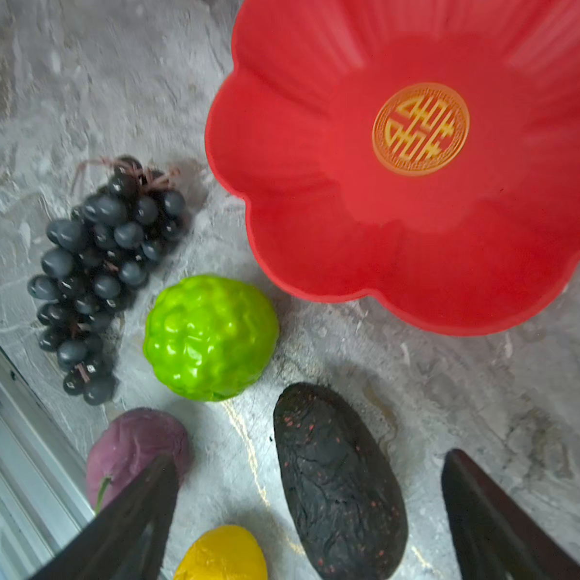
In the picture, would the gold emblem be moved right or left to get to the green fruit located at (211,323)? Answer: left
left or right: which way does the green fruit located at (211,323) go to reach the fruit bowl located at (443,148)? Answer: right
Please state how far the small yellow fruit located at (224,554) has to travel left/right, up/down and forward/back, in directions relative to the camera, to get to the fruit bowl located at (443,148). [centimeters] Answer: right 13.1, up 21.9, forward 2.9
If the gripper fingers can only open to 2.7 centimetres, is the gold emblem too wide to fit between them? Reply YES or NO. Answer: YES
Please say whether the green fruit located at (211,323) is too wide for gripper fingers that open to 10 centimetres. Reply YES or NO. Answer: NO
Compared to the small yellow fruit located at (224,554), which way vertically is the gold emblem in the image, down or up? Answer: up
